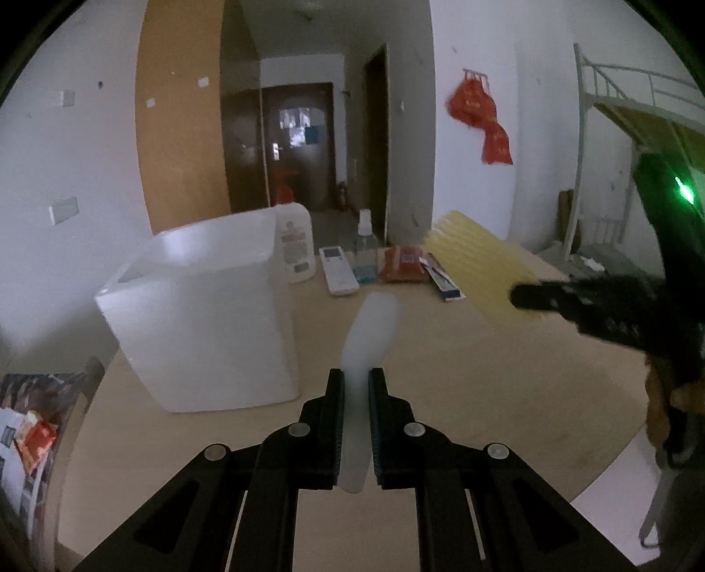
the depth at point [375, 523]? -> It's roughly 151 mm from the lens.
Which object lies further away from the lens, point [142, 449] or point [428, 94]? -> The more distant is point [428, 94].
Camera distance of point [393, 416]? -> About 86 mm from the camera.
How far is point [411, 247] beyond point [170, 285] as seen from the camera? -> About 355 mm further away.
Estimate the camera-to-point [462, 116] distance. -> 1363 mm, roughly.
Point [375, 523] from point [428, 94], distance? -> About 1952 mm apart.
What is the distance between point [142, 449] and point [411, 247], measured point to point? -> I'd say 543 mm.
